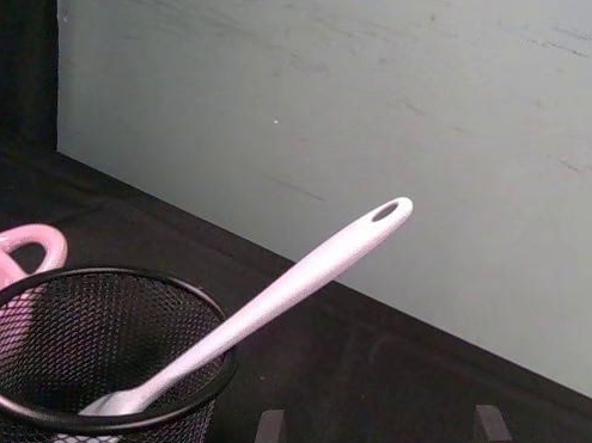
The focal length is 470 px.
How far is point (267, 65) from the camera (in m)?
0.71
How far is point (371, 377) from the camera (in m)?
0.35
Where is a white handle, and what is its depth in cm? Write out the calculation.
Location: (367, 232)
Endpoints: (147, 396), (409, 200)
Span in the image = √((409 - 147)² + (396 - 200)²) = 327 px
True span ≈ 13.0 cm
Depth = focal length × true span / span in the image = 470 × 13.0 / 327 = 18.7 cm
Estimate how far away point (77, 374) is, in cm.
21.3
